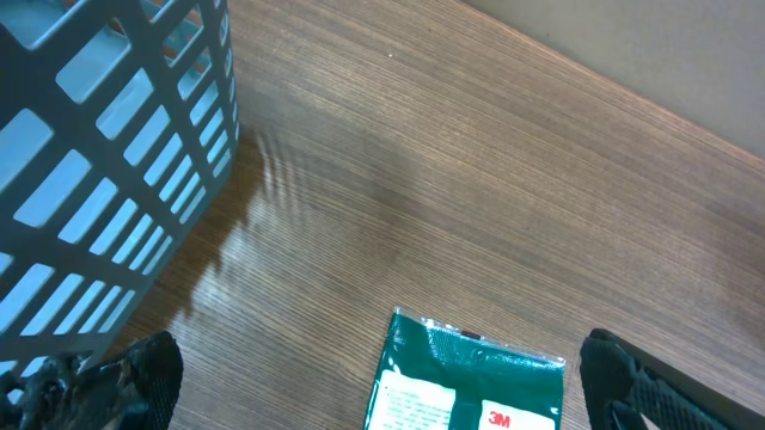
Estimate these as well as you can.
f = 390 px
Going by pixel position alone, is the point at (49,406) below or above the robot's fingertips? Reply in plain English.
In the picture, the point at (49,406) is below the robot's fingertips.
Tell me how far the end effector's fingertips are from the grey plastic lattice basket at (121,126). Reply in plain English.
The grey plastic lattice basket at (121,126) is located 0.128 meters from the end effector's fingertips.
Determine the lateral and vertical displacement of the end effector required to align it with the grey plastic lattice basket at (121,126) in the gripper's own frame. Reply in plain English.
The in-plane displacement from the gripper axis to the grey plastic lattice basket at (121,126) amounts to 0.098 meters to the left and 0.039 meters up.
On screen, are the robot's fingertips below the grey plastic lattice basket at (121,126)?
Yes.
